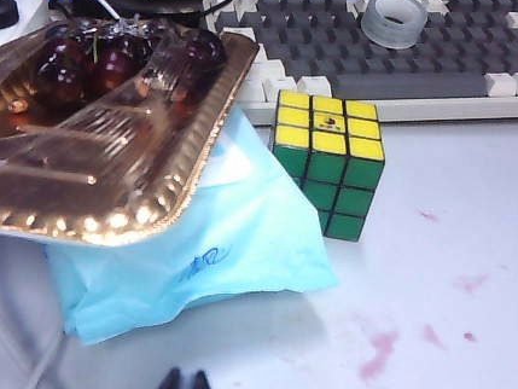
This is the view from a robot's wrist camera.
<question>Any gold tray in view?</question>
<answer>Yes.</answer>
